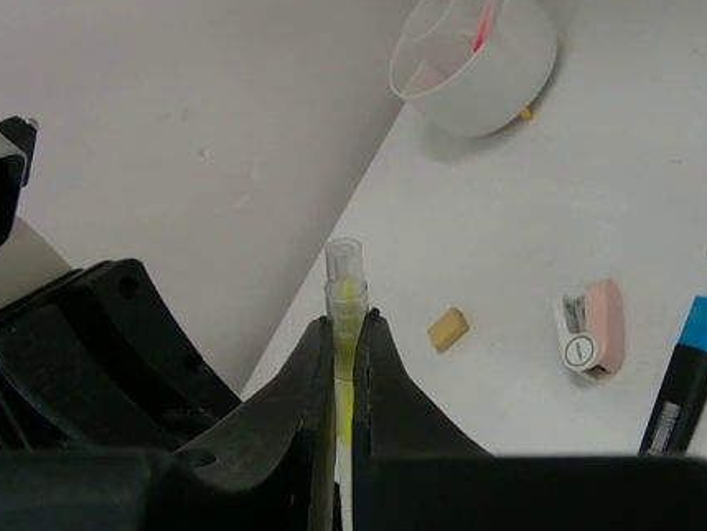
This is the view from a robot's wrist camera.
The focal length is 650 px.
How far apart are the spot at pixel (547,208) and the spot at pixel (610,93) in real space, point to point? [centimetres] About 11.1 cm.
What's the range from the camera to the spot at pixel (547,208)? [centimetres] About 52.9 cm.
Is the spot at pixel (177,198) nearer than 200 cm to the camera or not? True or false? True.
